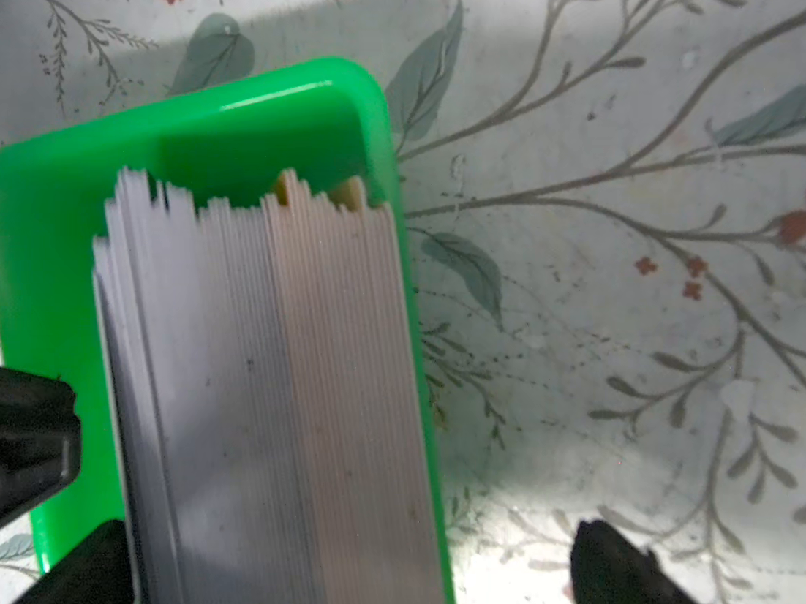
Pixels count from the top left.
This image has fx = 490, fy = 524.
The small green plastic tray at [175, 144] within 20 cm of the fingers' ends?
Yes
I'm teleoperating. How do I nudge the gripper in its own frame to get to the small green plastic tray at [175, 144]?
3.7 cm left, 6.3 cm up, 4.1 cm forward
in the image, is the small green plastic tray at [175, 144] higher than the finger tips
Yes
